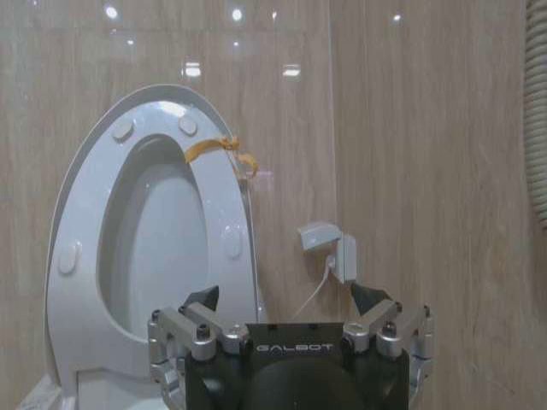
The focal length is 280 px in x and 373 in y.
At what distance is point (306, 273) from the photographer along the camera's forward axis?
2.759ft

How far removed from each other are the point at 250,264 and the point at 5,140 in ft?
2.54

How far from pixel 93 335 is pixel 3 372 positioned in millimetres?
493

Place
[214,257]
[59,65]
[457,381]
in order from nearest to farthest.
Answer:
[457,381], [214,257], [59,65]

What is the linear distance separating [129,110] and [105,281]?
26.4cm

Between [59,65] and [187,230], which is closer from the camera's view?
[187,230]

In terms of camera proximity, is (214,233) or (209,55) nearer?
(214,233)

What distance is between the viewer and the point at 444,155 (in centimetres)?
39.0

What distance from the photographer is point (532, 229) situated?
270 millimetres

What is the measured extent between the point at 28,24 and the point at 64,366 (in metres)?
0.76

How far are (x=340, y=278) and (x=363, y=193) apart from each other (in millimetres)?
190

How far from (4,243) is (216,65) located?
68.4 centimetres

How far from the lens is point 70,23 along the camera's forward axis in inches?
31.31

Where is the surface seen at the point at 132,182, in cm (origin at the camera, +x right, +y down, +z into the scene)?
(-28.9, -3.9, 55.4)

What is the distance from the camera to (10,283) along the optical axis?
2.372 ft

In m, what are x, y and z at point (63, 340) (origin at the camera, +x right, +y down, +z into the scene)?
(-0.347, 0.164, 0.447)

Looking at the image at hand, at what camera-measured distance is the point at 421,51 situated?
0.43 meters

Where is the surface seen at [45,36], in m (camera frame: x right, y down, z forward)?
(-0.657, -0.368, 0.785)

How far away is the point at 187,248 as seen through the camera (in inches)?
22.65

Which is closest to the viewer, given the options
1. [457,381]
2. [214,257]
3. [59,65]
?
[457,381]

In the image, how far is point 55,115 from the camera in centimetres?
77.4

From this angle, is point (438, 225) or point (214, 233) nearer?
point (438, 225)

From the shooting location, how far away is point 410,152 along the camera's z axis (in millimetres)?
472
